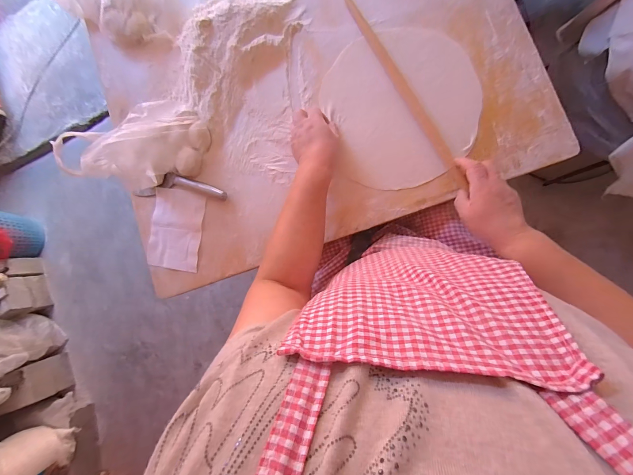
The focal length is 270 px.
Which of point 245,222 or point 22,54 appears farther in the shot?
point 22,54

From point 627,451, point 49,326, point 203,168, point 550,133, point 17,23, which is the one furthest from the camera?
point 49,326

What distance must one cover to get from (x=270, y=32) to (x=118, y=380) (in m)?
1.32

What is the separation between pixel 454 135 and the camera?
0.42 metres

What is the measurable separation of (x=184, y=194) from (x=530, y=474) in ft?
1.79

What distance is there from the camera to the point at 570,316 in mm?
211

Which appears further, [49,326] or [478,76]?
[49,326]

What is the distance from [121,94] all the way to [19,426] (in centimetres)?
106.2

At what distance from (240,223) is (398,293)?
327mm

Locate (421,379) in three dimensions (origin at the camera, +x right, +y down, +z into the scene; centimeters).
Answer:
(7.1, 9.7, 18.2)

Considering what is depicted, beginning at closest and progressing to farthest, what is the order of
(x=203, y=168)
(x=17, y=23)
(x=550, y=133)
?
(x=550, y=133)
(x=203, y=168)
(x=17, y=23)

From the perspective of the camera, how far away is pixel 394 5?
43.8 cm

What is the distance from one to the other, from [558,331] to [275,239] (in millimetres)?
295

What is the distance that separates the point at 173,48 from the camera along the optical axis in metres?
0.49

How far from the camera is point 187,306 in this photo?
1.04 meters

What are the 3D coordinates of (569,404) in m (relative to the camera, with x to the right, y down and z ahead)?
(0.148, 0.098, 0.157)

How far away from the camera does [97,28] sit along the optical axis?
1.620 feet

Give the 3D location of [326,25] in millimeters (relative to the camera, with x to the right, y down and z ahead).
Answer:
(16, -361, 457)

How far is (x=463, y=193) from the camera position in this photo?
39.7 centimetres

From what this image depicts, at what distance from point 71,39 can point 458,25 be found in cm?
118.6

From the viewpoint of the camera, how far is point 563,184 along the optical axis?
71.4 centimetres

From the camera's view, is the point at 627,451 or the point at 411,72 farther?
the point at 411,72

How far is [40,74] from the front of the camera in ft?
3.04
